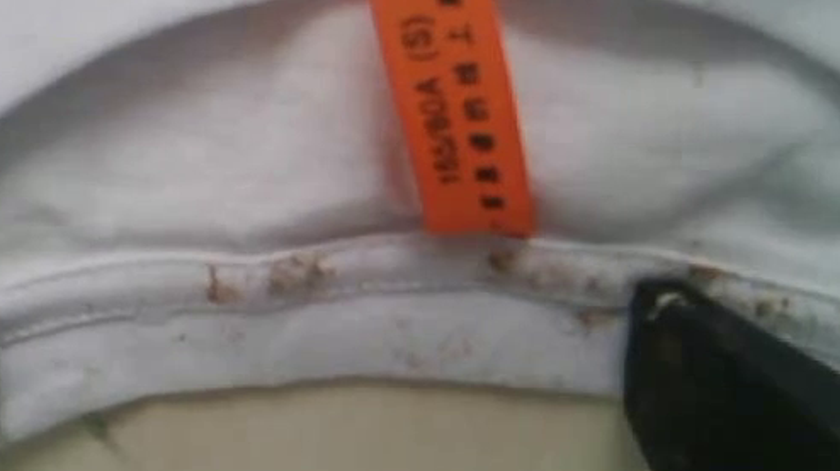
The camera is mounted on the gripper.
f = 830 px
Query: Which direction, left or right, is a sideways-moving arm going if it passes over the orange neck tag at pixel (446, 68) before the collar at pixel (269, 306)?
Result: Left
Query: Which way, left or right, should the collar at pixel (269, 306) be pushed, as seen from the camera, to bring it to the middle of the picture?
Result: Right
